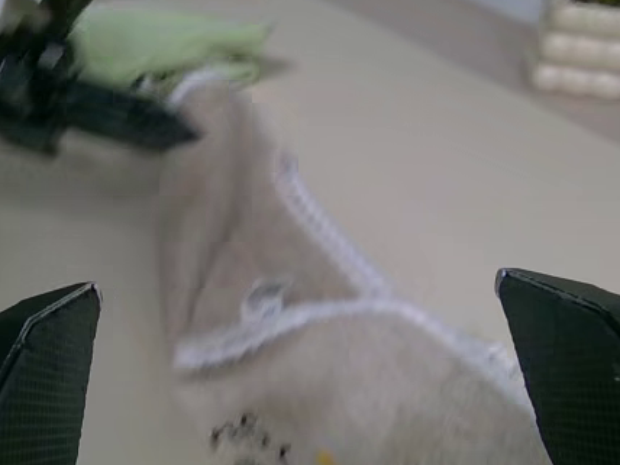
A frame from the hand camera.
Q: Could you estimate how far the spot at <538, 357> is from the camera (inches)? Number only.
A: 3.7
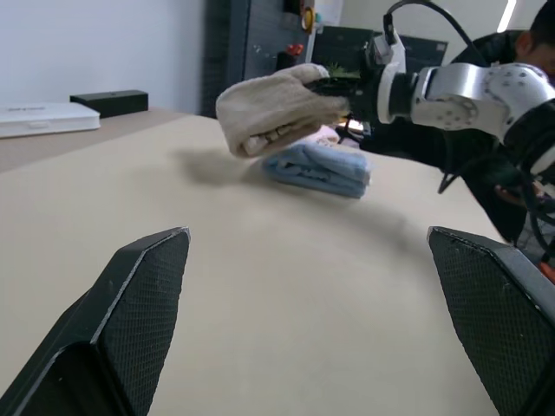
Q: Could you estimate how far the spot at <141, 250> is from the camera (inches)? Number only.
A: 3.0
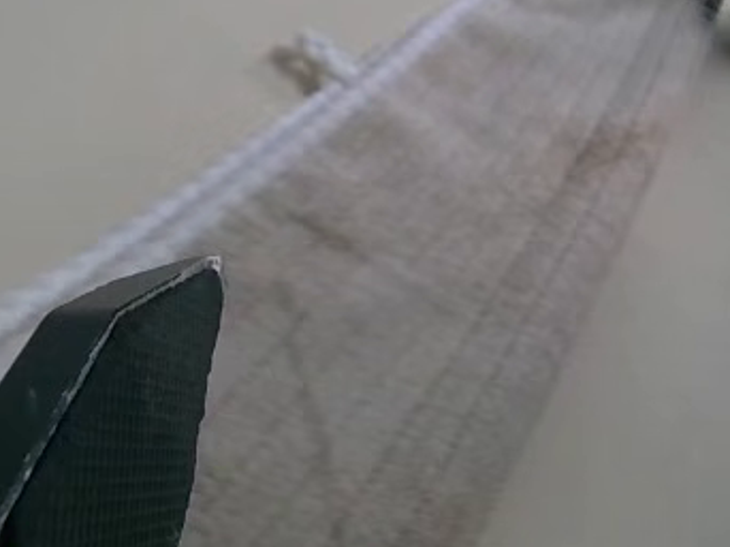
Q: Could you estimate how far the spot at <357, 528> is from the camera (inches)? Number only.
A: 7.0
